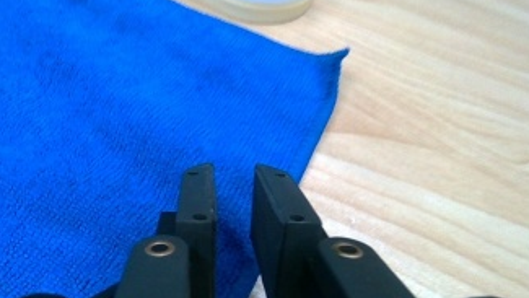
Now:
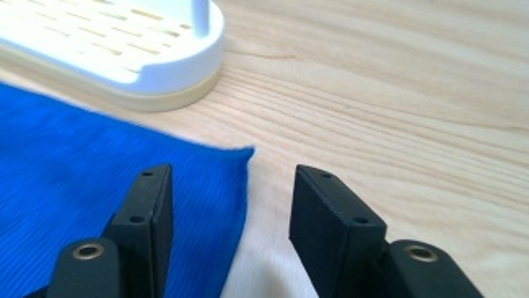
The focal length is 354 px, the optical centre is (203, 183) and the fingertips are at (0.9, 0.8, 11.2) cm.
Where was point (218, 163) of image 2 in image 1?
[312, 64]
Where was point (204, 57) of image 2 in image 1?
out of view
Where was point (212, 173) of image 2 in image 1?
[306, 70]
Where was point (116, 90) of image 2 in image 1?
out of view
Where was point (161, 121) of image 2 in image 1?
[261, 29]
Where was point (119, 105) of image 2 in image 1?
[225, 12]
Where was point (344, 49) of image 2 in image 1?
out of view
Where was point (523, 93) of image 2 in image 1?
out of view
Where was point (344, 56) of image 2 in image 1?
[420, 4]
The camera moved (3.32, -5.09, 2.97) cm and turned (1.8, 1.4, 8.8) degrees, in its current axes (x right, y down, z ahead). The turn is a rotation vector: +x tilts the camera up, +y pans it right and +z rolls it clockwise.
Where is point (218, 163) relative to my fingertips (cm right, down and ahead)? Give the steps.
In image 1: (312, 64)
Lens distortion: small
With the camera's turn undone = (312, 64) rotated by (-1.8, -1.4, -8.8) degrees = (283, 63)
Shift in y = 63 - 163 = -100 px
Pixels from centre = 63 - 183 = -120 px
Depth = (focal length * move down - pixels from centre * move ahead) / shift = (354 * (-5.09) - (-120) * 2.97) / (-100) = (-1801.86 - (-356.4)) / (-100) = -1445.46 / (-100) = 14.5 cm
Right of the camera = (x - centre x) * depth / focal length = (218 - 203) * 14.5 / 354 = 0.6 cm
Down from the camera = (y - centre y) * depth / focal length = (163 - 183) * 14.5 / 354 = -0.8 cm
Offset = (right, down, depth) - fingertips = (0.6, -0.8, 14.5) - (0.9, 0.8, 11.2) = (-0.3, -1.6, 3.3) cm
Is that point where the fingertips would close? no
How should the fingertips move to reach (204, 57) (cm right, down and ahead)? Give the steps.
In image 1: out of view, so can't triangulate
Estimated depth ≈ 15.3 cm
Right of the camera = (x - centre x) * depth / focal length = (204 - 203) * 15.3 / 354 = 0.0 cm
Down from the camera = (y - centre y) * depth / focal length = (57 - 183) * 15.3 / 354 = -5.4 cm
Offset = (right, down, depth) - fingertips = (0.0, -5.4, 15.3) - (0.9, 0.8, 11.2) = (-0.9, -6.2, 4.1) cm
Is that point where the fingertips would close? no
